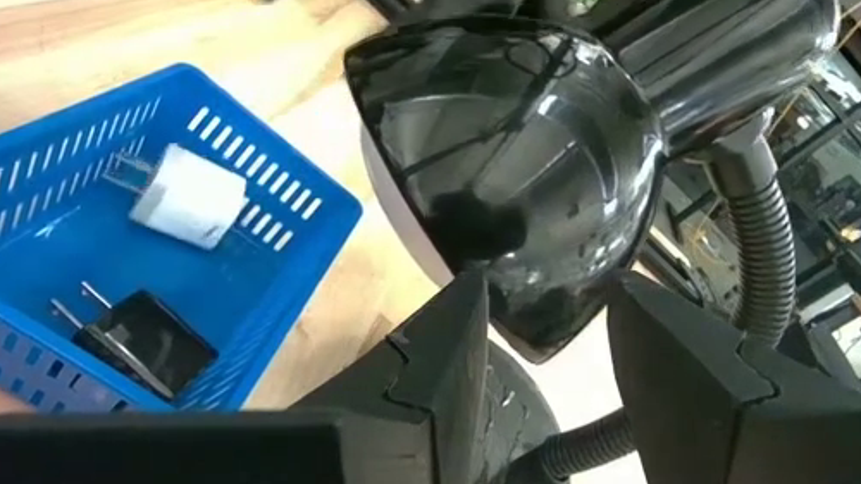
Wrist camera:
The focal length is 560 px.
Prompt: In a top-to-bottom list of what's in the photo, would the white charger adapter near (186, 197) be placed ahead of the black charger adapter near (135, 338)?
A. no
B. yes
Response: B. yes

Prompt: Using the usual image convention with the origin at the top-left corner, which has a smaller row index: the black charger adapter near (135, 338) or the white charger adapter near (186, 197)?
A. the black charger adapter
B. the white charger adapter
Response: B. the white charger adapter

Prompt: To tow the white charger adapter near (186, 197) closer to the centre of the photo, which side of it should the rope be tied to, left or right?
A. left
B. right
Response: B. right

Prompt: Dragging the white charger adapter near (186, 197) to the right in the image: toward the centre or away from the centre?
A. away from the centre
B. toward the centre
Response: B. toward the centre

